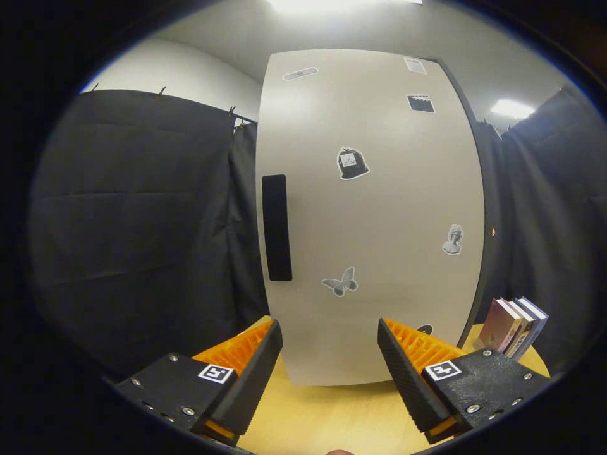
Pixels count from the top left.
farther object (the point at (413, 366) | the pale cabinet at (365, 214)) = The pale cabinet at (365, 214).
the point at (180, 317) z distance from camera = 0.773 m.
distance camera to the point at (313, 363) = 0.218 m.
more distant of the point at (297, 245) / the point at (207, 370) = The point at (297, 245).
